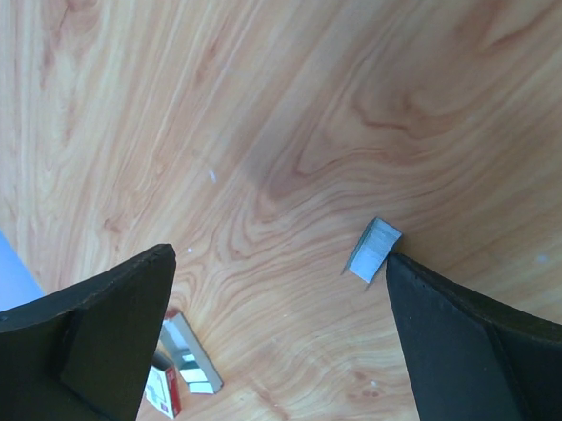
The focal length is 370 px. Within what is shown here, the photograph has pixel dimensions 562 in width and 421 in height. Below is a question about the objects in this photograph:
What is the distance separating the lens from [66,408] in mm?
78

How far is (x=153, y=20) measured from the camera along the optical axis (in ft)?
0.606

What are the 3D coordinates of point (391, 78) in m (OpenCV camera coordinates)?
(0.038, -0.045, 0.126)

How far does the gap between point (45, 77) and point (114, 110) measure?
0.089 m

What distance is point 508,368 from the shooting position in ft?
0.225

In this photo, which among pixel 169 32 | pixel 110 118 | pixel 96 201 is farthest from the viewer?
pixel 96 201

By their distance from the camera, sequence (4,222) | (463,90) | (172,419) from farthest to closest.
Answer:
1. (4,222)
2. (172,419)
3. (463,90)

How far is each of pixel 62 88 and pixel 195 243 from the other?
0.508 ft

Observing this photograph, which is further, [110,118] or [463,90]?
[110,118]

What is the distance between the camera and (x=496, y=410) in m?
0.072

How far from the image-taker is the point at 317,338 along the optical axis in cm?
19.9

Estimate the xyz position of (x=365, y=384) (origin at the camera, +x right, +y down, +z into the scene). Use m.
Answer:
(0.043, 0.089, 0.190)

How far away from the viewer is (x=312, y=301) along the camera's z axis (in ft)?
0.625

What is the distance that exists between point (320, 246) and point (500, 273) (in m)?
0.074

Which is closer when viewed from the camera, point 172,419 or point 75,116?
point 75,116

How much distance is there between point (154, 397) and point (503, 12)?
391 millimetres

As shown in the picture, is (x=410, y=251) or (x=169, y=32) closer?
(x=410, y=251)

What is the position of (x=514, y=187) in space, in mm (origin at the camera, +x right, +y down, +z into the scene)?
(73, -7, 115)

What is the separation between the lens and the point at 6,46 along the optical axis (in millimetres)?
296

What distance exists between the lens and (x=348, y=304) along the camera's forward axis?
6.95 inches

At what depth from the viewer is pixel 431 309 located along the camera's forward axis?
0.341ft

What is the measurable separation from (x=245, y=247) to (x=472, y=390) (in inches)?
5.58

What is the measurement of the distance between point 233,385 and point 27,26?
30.2 cm
